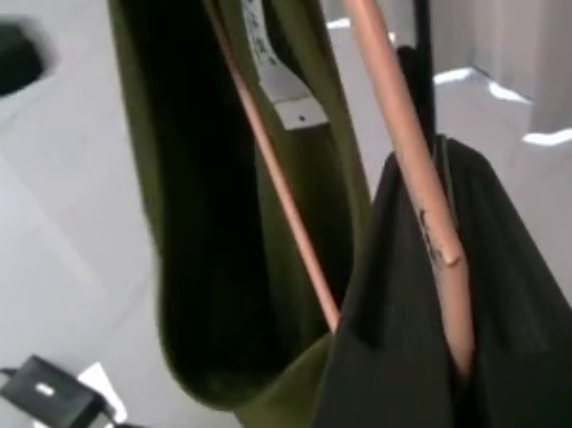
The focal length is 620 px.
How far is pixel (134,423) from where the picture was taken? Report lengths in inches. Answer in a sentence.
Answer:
Pixel (134,423) sits 49.9 inches from the camera.
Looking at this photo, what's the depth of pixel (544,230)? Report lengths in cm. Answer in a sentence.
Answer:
Pixel (544,230) appears at a camera distance of 132.0 centimetres.
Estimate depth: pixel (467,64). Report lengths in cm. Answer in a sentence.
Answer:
Pixel (467,64) lies at roughly 167.7 centimetres from the camera.
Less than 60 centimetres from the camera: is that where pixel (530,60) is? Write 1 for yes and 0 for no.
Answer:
0
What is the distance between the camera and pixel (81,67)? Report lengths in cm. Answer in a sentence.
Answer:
Pixel (81,67) has a depth from the camera of 214.8 centimetres.
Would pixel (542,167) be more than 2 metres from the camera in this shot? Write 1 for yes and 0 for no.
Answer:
0
